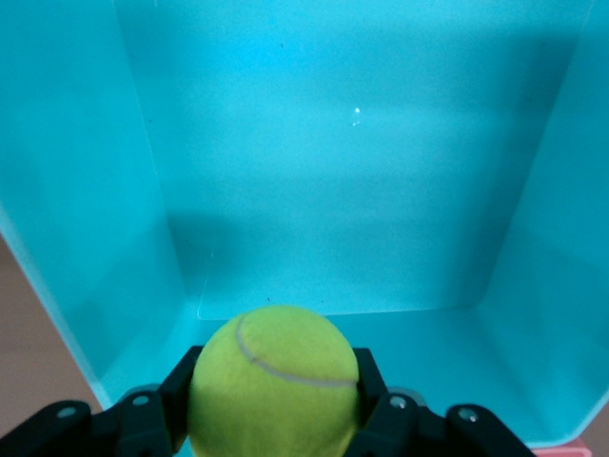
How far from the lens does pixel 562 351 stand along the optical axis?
0.201 m

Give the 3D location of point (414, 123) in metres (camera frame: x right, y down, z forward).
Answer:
(0.060, -0.059, 0.204)

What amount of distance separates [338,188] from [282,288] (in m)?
0.086

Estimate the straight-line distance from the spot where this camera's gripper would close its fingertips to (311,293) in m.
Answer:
0.107

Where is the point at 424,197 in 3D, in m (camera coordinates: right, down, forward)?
(0.074, -0.020, 0.230)

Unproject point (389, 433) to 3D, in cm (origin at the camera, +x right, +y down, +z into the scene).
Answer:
(2.2, 5.3, 9.5)

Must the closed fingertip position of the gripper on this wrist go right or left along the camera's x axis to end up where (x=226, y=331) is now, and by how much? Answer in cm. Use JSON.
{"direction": "left", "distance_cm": 1.9}

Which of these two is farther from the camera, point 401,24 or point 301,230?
point 301,230

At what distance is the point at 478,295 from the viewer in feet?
0.914

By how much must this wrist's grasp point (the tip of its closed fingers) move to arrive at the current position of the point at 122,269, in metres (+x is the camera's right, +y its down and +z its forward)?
(-0.074, -0.041, 0.005)

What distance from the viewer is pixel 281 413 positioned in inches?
4.45

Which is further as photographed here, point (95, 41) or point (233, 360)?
point (95, 41)

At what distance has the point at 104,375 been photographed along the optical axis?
15.2cm

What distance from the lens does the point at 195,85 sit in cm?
18.3

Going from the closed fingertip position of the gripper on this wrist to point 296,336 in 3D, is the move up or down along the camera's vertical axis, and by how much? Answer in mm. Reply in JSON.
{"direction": "up", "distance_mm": 22}

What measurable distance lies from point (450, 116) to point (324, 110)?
70 millimetres

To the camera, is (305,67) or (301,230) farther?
(301,230)

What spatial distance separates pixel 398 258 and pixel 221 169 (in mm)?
133

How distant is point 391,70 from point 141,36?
0.399 feet

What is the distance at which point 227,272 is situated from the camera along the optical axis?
25.1cm

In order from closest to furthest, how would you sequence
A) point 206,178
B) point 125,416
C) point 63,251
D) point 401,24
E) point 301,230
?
point 125,416 → point 63,251 → point 401,24 → point 206,178 → point 301,230

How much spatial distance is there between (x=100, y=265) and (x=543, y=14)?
0.235 metres

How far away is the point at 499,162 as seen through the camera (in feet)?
0.724

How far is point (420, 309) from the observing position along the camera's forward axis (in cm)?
28.7

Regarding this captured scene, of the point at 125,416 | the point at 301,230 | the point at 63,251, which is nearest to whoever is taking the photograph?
the point at 125,416

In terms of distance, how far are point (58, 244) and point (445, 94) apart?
0.626 feet

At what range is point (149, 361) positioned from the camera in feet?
0.651
